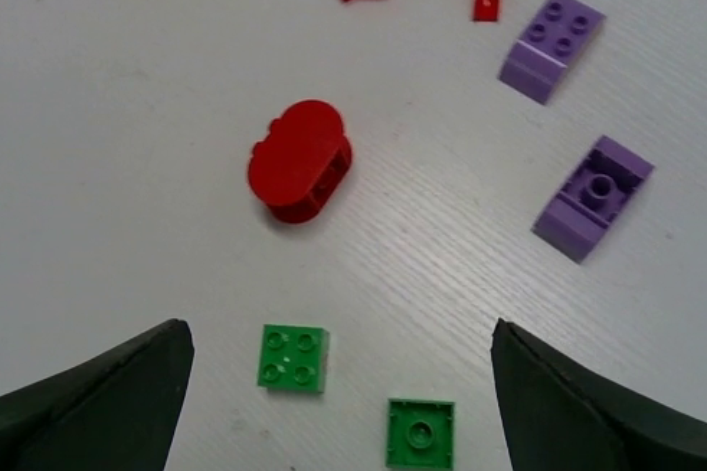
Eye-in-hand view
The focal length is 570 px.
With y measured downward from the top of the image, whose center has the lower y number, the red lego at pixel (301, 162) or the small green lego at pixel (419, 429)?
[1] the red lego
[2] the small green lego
1
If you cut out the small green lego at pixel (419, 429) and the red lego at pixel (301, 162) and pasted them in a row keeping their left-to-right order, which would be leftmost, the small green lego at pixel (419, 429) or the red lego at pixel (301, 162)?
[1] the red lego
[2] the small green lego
1
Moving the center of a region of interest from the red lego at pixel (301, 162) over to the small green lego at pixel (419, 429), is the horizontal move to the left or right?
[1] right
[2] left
1
